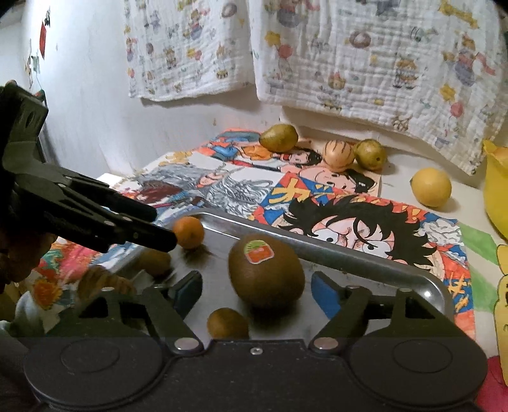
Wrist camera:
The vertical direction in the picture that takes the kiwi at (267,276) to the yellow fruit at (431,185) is up.
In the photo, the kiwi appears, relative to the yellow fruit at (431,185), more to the left.
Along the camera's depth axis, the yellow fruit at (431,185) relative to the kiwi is farther.
